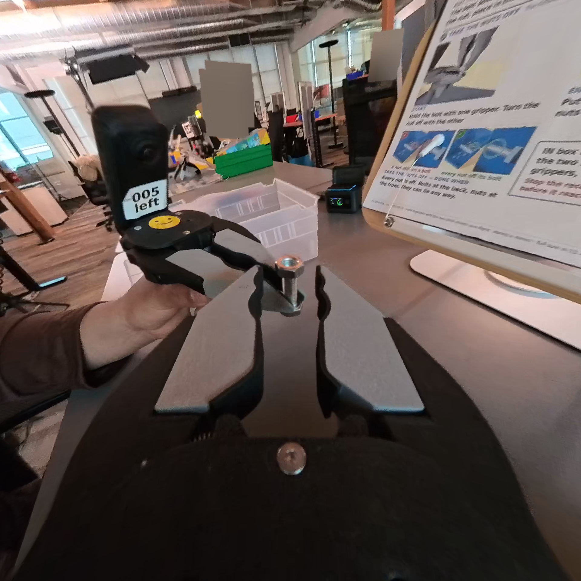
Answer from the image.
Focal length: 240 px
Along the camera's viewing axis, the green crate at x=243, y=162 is 118 centimeters out.
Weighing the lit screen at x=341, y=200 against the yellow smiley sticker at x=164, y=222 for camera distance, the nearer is the yellow smiley sticker.
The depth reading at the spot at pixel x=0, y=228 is 410 centimeters.
